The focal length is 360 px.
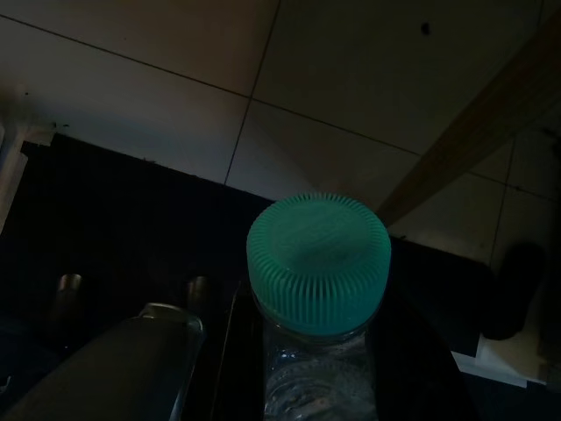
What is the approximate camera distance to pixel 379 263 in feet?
0.225

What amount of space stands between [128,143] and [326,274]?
2.058 ft

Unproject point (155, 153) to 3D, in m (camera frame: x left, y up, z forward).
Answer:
(0.219, 0.097, 0.622)

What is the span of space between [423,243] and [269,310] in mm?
644

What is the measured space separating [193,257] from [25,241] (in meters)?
0.271

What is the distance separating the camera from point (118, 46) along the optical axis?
2.053ft

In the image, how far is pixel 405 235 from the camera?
65.2 centimetres

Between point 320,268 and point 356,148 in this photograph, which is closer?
point 320,268

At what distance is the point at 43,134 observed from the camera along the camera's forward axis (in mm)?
595

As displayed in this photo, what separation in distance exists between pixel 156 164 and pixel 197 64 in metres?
0.199

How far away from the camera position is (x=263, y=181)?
644 millimetres

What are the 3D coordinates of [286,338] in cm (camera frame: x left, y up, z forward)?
(-0.1, -2.7, 7.5)

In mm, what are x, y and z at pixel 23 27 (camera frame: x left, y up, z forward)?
(440, 310, 604)

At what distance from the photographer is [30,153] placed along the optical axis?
590 mm

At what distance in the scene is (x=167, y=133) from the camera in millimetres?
628

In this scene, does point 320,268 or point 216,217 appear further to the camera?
point 216,217

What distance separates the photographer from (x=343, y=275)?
6.5 centimetres

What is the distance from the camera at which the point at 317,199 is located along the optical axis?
0.232ft

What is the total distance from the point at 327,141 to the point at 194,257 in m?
0.321

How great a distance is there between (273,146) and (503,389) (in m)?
0.610

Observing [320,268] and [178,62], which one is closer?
[320,268]
